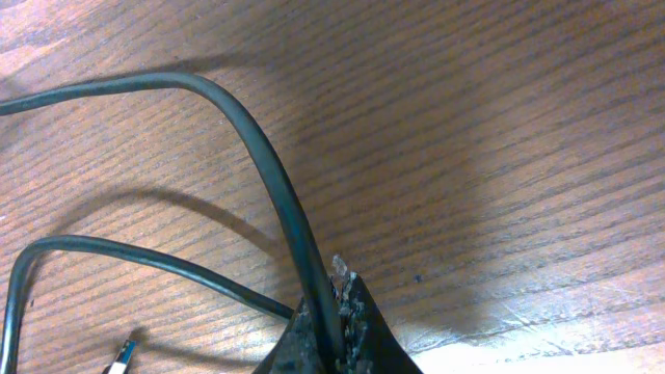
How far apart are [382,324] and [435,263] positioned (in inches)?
1.60

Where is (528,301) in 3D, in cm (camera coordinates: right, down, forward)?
(5.8, 3.4, 9.8)

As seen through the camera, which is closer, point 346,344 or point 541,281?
point 346,344

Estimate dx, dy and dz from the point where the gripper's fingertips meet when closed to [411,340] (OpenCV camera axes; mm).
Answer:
(26, 14, 10)

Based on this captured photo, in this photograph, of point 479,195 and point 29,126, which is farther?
point 29,126

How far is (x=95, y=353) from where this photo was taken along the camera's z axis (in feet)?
0.428

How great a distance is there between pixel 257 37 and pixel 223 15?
16mm

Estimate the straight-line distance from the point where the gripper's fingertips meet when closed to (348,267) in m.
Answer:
0.018

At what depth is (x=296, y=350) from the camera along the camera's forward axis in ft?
0.203

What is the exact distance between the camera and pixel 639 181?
0.091 metres

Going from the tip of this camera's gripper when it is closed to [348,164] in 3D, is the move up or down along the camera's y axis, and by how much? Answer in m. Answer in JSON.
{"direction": "up", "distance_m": 0.042}

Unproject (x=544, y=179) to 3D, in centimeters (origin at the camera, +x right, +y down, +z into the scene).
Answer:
(6.2, -0.2, 9.6)

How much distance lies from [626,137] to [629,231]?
26 mm

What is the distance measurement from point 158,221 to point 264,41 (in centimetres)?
7.5

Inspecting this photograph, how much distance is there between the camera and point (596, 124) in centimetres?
9.3

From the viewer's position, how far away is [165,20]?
4.80 inches

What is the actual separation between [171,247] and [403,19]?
11.1 centimetres

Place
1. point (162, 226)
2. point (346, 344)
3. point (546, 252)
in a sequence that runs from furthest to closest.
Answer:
1. point (162, 226)
2. point (546, 252)
3. point (346, 344)

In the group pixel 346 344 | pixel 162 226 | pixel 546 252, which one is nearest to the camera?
pixel 346 344

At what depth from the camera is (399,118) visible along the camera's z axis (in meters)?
0.105

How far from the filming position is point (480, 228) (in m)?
0.100

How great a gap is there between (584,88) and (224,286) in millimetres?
127

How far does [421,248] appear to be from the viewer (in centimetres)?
10.4

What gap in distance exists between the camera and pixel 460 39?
0.101 meters

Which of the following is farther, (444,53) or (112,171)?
(112,171)

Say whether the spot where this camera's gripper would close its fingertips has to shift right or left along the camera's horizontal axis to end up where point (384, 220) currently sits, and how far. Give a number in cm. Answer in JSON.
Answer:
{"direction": "right", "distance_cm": 1.8}

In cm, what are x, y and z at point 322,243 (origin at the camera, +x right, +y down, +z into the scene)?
(-0.2, 1.9, 11.1)
